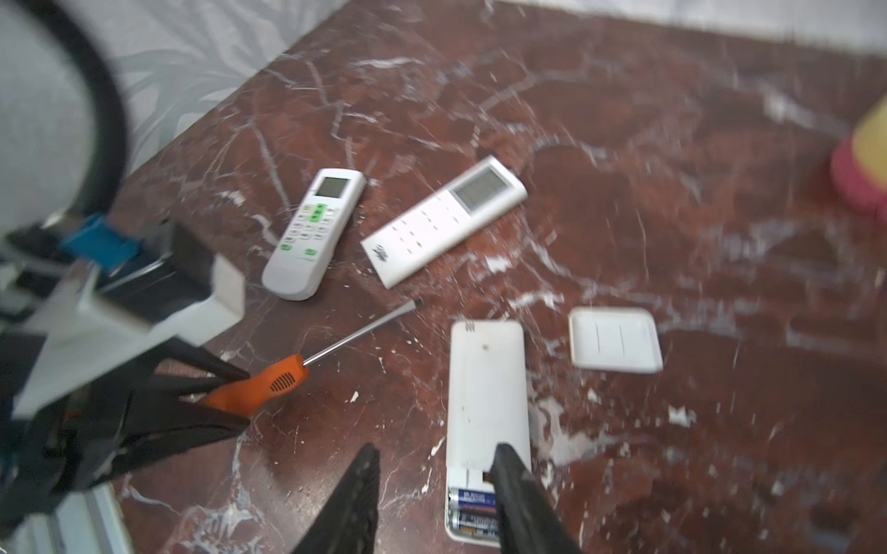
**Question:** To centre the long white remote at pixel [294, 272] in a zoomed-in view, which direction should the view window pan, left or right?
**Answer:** Left.

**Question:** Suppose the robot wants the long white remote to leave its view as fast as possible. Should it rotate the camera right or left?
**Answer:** Right.

